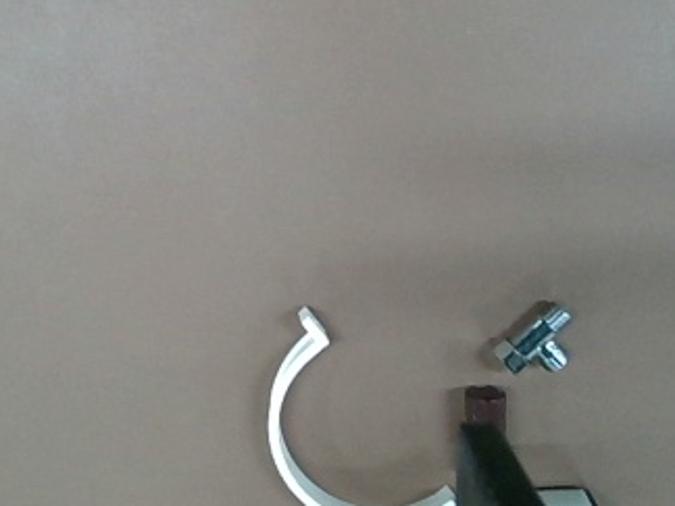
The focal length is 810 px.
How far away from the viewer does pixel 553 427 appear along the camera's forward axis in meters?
0.64

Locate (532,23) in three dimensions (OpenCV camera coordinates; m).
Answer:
(0.138, -0.164, 0.574)

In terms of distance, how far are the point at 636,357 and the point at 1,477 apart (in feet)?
1.61

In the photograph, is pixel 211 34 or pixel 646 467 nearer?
pixel 211 34

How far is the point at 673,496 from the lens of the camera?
65.2cm

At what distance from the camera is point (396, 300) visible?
61.0 cm

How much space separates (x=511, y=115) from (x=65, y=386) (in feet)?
1.27

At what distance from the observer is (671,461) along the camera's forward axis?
2.118 ft

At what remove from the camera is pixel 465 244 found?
604 mm

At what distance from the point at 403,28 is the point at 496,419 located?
0.29 metres

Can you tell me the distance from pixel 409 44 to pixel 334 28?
0.181ft

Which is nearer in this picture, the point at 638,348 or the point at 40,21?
the point at 40,21

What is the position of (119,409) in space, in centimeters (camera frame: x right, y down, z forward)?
(-16.6, 11.8, 61.7)

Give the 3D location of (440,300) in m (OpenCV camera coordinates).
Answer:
(0.075, 0.034, 0.612)

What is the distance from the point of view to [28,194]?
0.58 meters

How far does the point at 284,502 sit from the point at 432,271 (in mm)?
211

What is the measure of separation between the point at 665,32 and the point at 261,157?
0.991 feet

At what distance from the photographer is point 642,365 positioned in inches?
24.77

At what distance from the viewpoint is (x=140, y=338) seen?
60.7 cm

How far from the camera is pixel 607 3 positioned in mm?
574

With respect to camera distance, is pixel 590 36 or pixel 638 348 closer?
pixel 590 36
